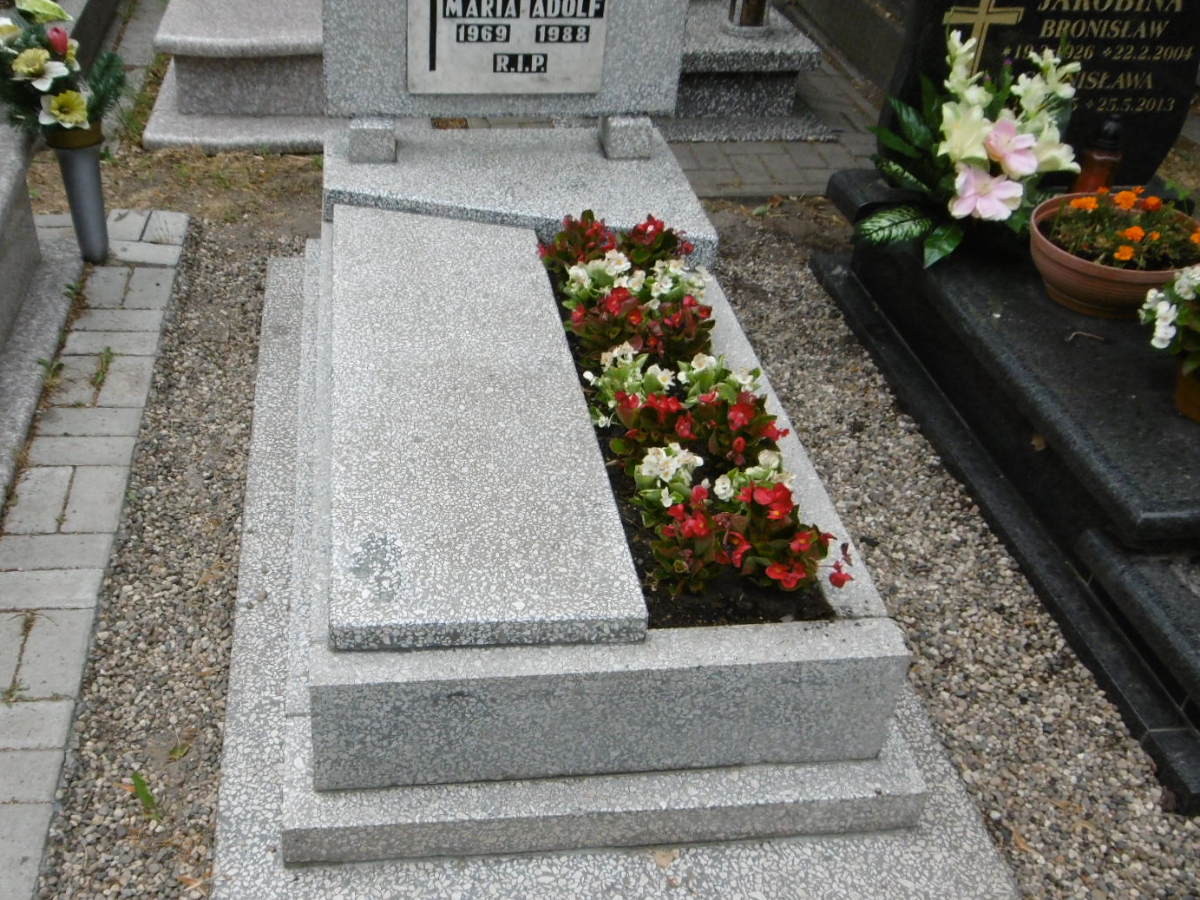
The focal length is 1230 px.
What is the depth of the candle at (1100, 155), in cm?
293.6
